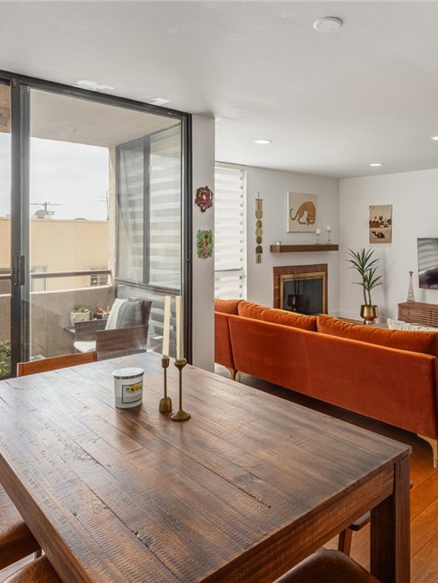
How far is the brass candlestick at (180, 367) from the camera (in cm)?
161.5
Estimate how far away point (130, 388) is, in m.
1.724
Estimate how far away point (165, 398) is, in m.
1.665
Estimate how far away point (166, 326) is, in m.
1.750
